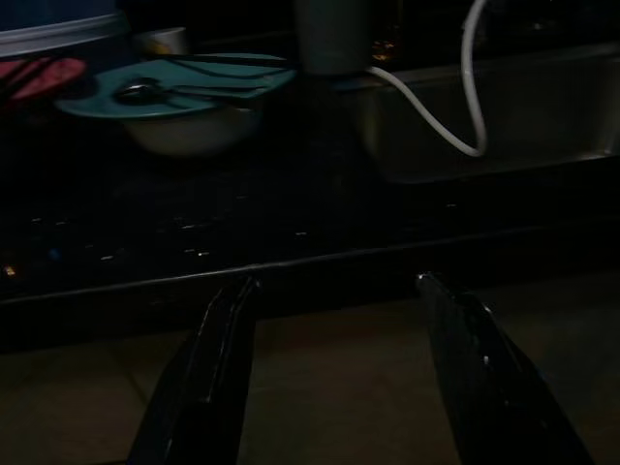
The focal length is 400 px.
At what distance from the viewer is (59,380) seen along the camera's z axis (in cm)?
31.4

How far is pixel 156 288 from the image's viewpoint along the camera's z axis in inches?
8.97

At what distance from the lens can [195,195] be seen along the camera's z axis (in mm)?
316

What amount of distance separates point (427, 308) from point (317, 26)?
55.3 cm

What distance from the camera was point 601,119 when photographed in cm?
67.0

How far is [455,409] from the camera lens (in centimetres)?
8.5

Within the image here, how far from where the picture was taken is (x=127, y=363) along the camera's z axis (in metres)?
0.310

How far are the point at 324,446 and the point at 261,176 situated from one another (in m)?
0.280

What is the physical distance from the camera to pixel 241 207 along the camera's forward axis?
0.954 ft

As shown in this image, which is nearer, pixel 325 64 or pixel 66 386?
pixel 66 386

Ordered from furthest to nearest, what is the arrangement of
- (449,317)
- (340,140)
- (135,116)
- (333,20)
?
(333,20) > (340,140) > (135,116) > (449,317)

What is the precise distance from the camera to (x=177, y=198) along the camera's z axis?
0.315 m

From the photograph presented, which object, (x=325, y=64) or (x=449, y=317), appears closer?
(x=449, y=317)

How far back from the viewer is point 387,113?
25.15 inches

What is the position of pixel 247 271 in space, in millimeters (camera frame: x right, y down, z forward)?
(-38, 24, 227)

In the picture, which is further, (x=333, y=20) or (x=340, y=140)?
(x=333, y=20)

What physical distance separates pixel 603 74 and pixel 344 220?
64.3 centimetres

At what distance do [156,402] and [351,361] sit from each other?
0.274 meters

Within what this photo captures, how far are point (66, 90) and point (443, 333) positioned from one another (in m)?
0.401

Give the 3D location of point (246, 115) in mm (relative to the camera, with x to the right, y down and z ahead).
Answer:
(-59, -101, 349)

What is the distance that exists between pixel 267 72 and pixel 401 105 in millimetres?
308

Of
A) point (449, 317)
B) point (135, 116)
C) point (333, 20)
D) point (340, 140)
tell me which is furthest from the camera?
point (333, 20)

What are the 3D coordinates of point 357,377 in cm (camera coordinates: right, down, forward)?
(3.8, 12.5, 33.7)
